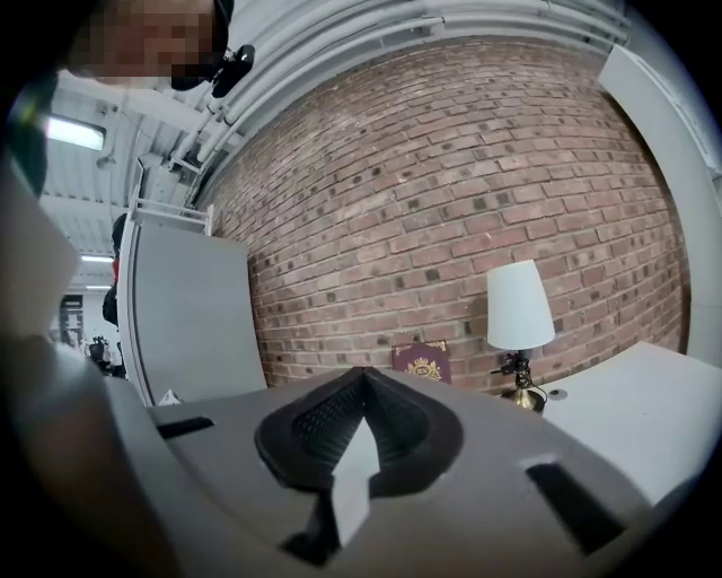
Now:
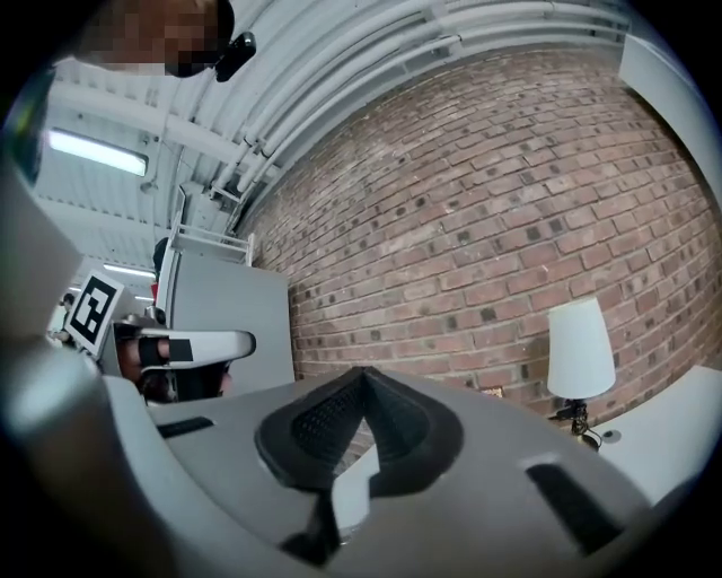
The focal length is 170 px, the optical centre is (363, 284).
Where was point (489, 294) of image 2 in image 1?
[433, 256]
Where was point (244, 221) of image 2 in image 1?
[203, 193]
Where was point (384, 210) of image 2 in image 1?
[341, 178]
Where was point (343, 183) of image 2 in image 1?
[304, 151]
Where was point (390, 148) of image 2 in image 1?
[354, 119]
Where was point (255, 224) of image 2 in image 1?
[215, 195]
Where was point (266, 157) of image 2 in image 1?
[229, 125]
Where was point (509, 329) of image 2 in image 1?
[452, 288]
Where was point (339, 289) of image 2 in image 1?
[296, 255]
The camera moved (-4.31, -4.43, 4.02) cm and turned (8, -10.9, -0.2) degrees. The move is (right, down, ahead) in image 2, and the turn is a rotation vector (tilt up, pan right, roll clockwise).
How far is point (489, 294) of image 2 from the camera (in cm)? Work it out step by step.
Same point in image 1: (433, 256)
Lens distortion: too large to triangulate
Depth ≈ 40.4 cm
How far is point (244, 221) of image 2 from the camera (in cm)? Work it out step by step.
Same point in image 1: (203, 193)
Lens distortion: too large to triangulate
Depth ≈ 179.4 cm
